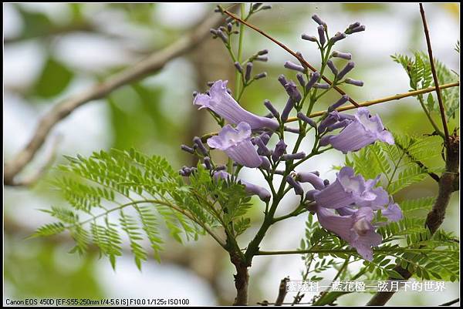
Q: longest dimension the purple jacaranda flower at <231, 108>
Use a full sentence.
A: Based on the photo, the length of the purple jacaranda flower at <231, 108> is estimated at 46 millimeters.
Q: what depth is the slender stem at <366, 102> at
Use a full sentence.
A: The scene depth at the slender stem at <366, 102> is 562 millimeters.
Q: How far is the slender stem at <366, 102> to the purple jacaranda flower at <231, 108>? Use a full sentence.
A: As the crow flies, the slender stem at <366, 102> to the purple jacaranda flower at <231, 108> is 83 millimeters.
